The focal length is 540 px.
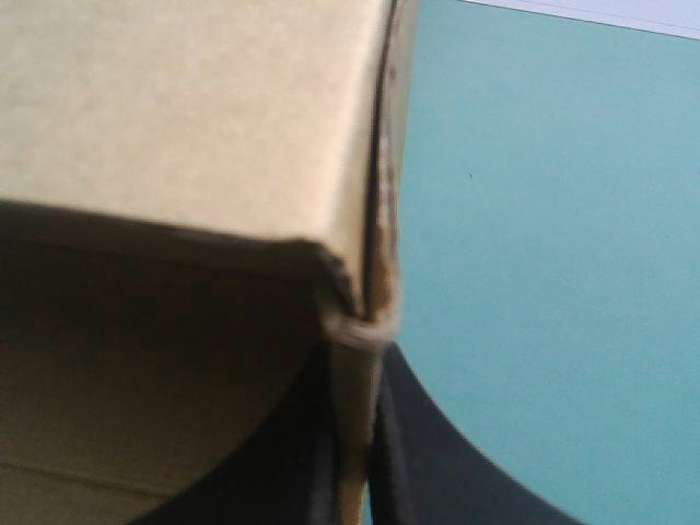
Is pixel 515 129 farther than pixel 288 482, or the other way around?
pixel 515 129

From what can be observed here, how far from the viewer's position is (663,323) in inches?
10.94

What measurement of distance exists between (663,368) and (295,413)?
24.0cm

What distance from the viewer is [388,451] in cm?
7.7

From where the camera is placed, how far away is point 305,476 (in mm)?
69

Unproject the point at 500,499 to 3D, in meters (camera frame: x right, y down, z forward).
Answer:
(0.018, 0.031, 0.065)

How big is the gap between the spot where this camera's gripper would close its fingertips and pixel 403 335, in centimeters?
14.8

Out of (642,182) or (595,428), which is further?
(642,182)

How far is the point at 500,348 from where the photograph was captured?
0.870 ft

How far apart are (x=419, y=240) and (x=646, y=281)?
0.123m

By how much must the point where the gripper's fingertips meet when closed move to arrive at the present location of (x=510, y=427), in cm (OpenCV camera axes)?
(7.0, 5.2, 11.9)

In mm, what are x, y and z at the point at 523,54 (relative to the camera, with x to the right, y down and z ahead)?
(133, -140, 416)

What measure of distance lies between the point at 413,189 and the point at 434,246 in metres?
0.044

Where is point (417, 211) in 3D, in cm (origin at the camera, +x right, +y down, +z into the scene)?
(4.0, -1.5, 31.8)

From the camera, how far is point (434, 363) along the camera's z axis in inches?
10.19

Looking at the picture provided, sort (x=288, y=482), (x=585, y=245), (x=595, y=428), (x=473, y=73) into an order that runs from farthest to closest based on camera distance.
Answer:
(x=473, y=73) > (x=585, y=245) > (x=595, y=428) > (x=288, y=482)

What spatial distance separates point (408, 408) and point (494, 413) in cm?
17.3

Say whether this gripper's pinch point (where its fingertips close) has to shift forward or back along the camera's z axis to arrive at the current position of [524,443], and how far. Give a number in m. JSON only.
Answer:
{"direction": "forward", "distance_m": 0.115}

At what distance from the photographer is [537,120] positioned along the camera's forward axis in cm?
37.2

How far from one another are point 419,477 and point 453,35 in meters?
0.409

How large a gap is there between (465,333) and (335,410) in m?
0.191

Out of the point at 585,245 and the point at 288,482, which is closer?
the point at 288,482

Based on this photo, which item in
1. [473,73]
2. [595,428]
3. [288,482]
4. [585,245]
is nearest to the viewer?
[288,482]

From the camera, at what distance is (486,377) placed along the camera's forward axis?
25.5 cm

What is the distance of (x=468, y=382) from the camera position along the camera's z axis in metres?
0.254

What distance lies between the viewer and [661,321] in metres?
0.278

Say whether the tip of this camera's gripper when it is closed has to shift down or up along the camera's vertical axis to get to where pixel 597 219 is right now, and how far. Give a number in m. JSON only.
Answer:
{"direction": "up", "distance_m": 0.043}
